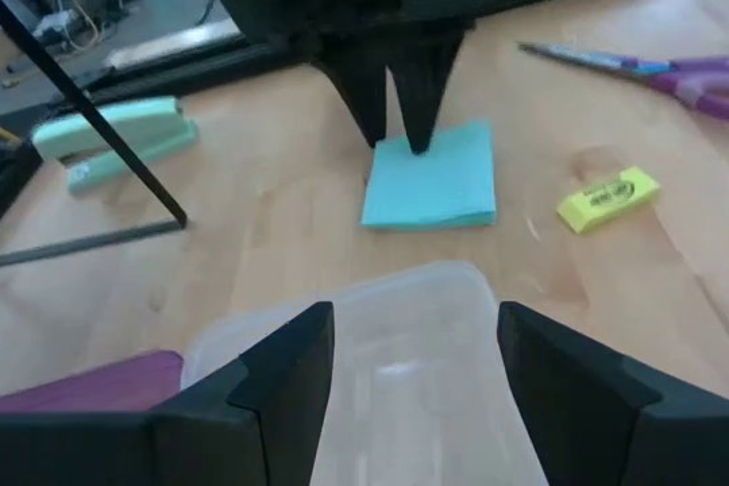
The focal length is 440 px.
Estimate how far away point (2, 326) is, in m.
0.291
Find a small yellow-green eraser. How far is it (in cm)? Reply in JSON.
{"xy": [608, 197], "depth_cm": 22.5}
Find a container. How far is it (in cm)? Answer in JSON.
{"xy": [424, 427], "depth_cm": 18.1}
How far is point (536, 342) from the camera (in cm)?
8.5
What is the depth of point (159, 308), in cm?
26.5
